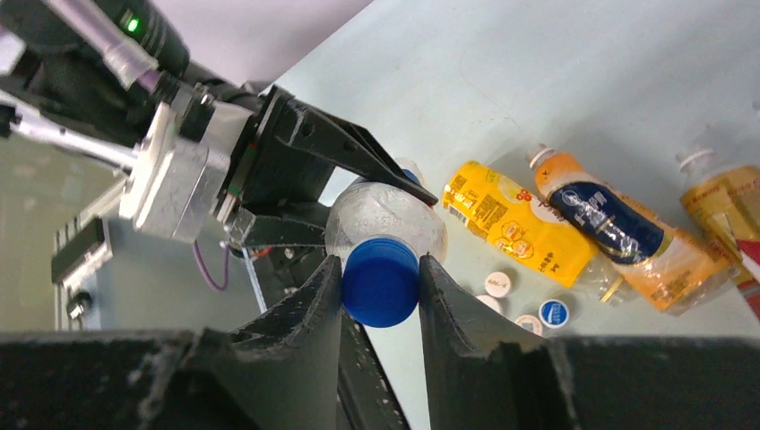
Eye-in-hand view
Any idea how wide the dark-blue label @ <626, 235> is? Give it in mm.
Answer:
About 45 mm.
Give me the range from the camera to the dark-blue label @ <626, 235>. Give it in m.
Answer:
Maybe 0.361 m.
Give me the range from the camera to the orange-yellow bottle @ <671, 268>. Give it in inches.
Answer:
About 13.3 in from the camera.
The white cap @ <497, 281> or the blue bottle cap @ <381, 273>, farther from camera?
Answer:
I think the white cap.
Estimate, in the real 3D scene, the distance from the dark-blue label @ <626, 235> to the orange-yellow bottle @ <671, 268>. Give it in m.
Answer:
Around 0.045 m.
